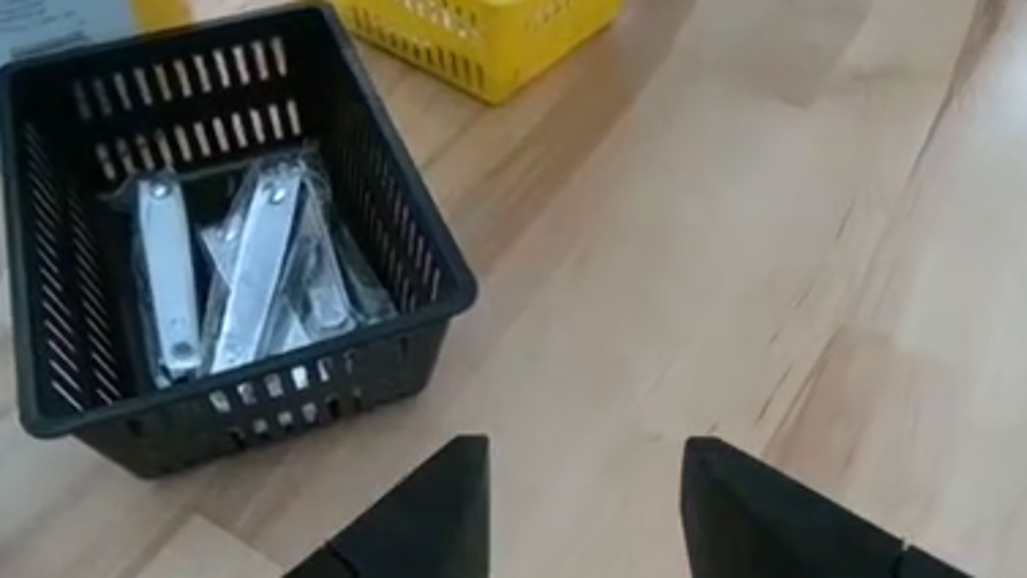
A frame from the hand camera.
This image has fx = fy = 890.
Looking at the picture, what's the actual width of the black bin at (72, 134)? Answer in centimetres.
11.2 cm
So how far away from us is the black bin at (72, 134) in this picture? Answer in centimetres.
30.2 cm
